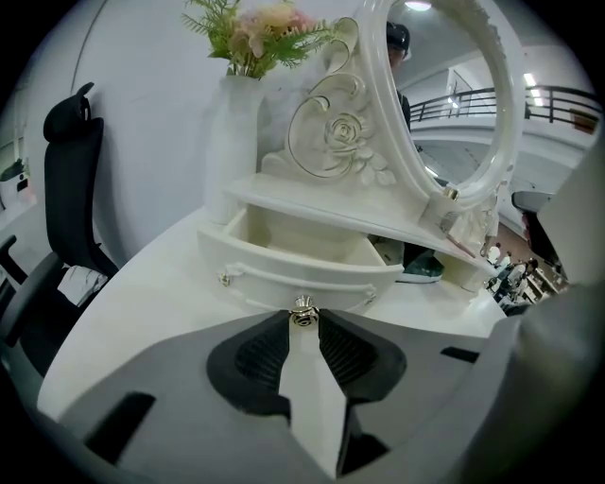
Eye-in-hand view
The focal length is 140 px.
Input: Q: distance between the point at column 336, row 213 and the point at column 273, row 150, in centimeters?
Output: approx. 17.9 centimeters
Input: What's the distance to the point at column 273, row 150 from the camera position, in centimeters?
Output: approx. 22.6 centimeters
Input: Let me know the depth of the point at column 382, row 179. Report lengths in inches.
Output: approx. 9.5 inches
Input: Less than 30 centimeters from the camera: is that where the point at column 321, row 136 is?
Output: yes
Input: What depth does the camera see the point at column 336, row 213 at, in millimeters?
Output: approx. 141 millimeters
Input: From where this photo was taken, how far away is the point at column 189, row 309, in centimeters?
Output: approx. 12.6 centimeters
